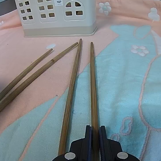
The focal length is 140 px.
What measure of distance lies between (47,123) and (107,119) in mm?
64

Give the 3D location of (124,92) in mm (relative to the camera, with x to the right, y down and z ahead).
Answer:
(52, 14, 154)

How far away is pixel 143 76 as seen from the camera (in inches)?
6.82

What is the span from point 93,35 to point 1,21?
16.50 inches

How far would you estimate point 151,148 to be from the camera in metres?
0.101

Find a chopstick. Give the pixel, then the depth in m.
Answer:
(93, 89), 0.160 m

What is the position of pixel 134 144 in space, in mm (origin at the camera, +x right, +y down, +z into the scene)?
(50, 59, 108)

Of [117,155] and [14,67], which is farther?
[14,67]

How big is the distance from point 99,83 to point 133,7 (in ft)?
0.965

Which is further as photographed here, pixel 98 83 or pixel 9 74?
pixel 9 74

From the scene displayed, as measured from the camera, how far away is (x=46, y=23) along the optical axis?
28.5 cm

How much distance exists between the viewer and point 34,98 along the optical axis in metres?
0.166

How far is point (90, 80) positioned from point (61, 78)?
4.2cm

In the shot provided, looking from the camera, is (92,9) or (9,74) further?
(92,9)

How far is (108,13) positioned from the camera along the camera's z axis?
14.32 inches

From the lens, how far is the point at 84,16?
25.8 centimetres

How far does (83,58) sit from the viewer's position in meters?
0.218

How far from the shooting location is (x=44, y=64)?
221mm
